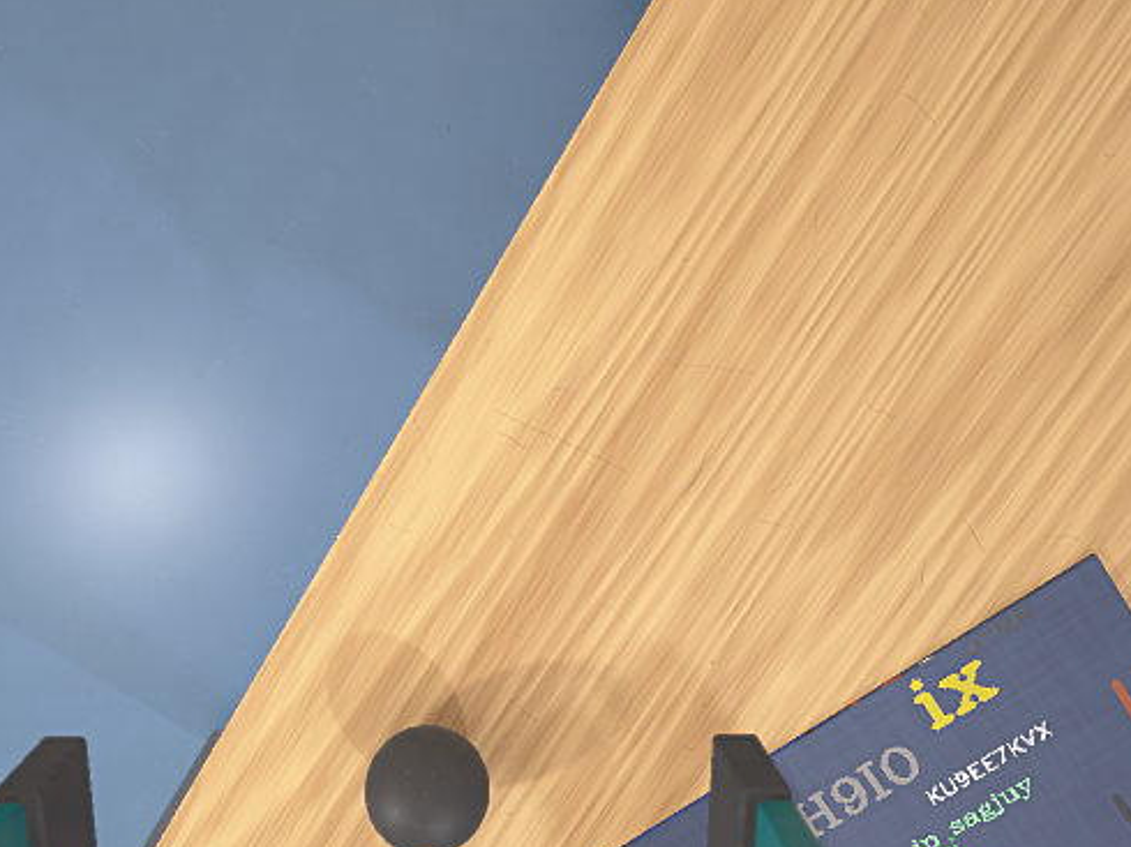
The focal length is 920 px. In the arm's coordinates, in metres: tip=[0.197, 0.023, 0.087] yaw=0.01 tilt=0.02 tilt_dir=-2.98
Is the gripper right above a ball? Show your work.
Ball: at (428, 790)
Going straight down, the gripper lands at: (449, 507)
Gap right in the picture ≈ -0.005 m
Gap up in the picture ≈ -0.077 m
Picture right, in the arm's axes = (cos(yaw), sin(yaw)) = (cos(0.01), sin(0.01)) = (1.000, 0.010)
Picture up, in the arm's axes = (-sin(yaw), cos(yaw)) = (-0.010, 1.000)
Move = gap right × picture right + gap up × picture up = -0.005 × (1.000, 0.010) + (-0.077) × (-0.010, 1.000) = (-0.004, -0.077) m
Goal = tip + move = (0.197, 0.023) + (-0.004, -0.077) = (0.193, -0.054) m
Distance to move = √((-0.004)² + (-0.077)²) = 0.077 m
Lined up (within 0.02 m)? 0.077 ≥ 0.02, so no
